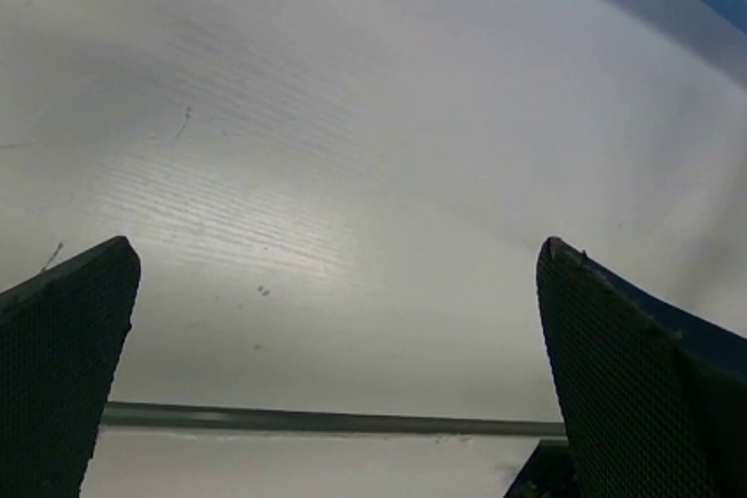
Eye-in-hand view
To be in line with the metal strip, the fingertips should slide 13cm to the left.
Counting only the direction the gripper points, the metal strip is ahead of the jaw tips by 5cm.
